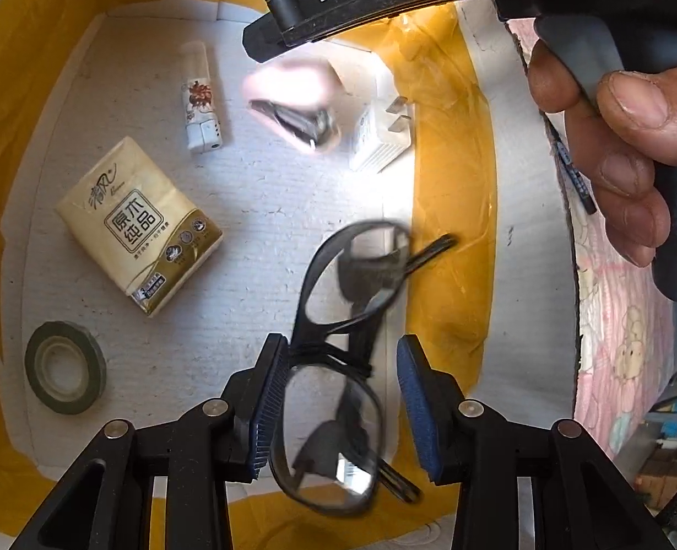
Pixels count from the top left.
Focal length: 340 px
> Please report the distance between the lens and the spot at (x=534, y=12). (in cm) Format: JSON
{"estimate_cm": 6.2}
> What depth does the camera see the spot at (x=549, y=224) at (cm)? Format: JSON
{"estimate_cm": 10.0}
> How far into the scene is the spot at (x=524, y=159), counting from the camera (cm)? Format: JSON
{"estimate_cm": 10.9}
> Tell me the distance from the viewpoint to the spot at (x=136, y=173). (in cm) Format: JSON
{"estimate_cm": 13.2}
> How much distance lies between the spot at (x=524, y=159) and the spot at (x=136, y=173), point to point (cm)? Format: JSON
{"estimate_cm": 16.6}
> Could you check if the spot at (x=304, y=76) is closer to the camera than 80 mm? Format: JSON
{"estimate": false}
